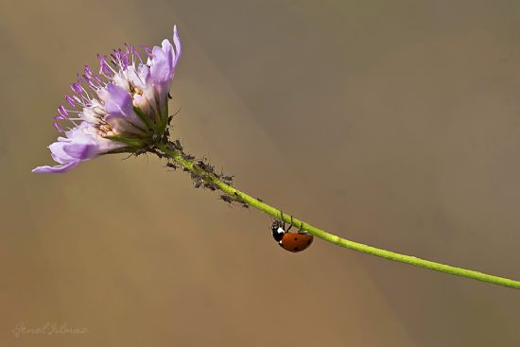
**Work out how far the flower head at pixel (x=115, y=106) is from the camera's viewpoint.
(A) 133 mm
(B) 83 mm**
A

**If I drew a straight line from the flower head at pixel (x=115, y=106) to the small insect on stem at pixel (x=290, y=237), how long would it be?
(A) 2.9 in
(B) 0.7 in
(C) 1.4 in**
C

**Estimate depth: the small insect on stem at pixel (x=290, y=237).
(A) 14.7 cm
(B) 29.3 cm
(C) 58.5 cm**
A

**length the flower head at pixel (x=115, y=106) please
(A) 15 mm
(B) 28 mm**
B

